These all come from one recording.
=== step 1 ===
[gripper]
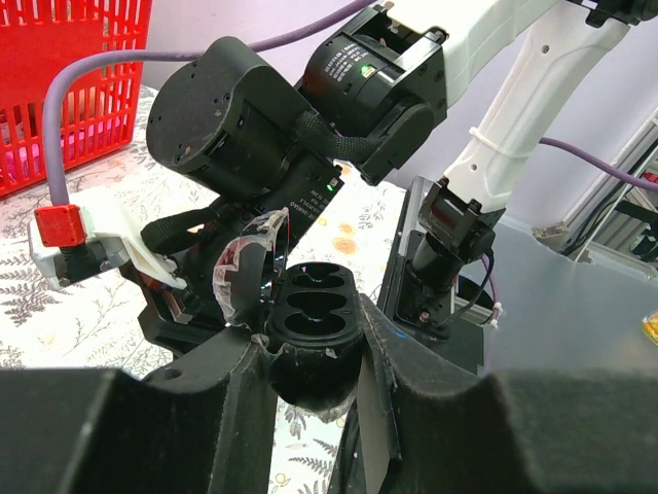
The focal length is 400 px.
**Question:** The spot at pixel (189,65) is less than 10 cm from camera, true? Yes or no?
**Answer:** no

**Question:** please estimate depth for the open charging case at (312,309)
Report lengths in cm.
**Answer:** 11.7 cm.

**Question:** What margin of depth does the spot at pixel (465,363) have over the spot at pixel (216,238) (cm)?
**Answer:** Roughly 20.9 cm farther from the camera.

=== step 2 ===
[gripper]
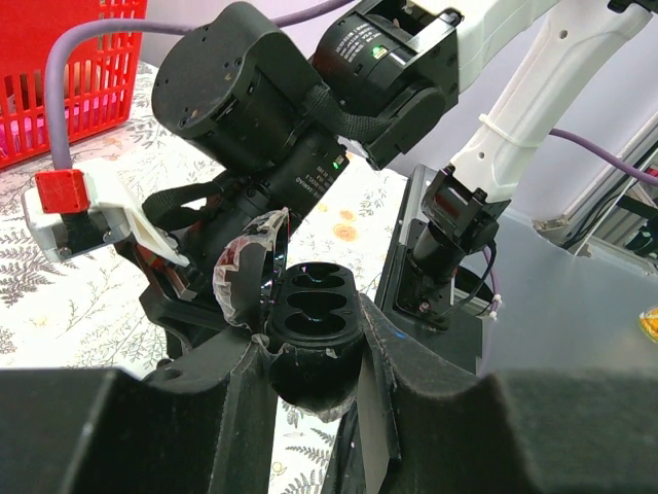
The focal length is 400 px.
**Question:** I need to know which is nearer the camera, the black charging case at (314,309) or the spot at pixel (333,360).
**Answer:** The spot at pixel (333,360) is closer.

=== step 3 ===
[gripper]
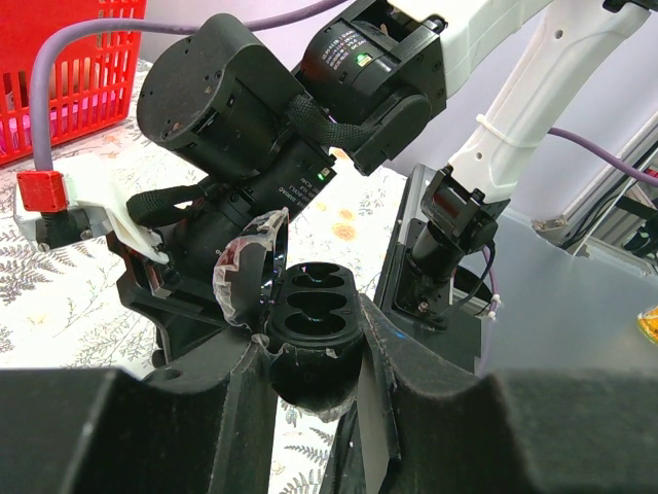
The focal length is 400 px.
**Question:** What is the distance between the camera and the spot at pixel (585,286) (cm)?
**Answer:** Roughly 64.8 cm.

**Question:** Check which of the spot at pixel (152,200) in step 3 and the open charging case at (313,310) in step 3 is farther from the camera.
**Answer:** The spot at pixel (152,200) in step 3 is further.

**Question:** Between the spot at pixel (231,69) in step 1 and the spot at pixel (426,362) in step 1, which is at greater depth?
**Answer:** My answer is the spot at pixel (231,69) in step 1.

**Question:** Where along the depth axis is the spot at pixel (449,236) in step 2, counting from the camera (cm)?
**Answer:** Roughly 46.9 cm from the viewpoint.

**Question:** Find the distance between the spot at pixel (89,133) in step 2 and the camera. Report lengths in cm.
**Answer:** Roughly 51.7 cm from the viewpoint.

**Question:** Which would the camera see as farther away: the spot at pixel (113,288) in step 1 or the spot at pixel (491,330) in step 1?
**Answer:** That's the spot at pixel (491,330) in step 1.

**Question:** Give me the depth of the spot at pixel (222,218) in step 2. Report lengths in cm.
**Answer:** Its depth is about 24.1 cm.

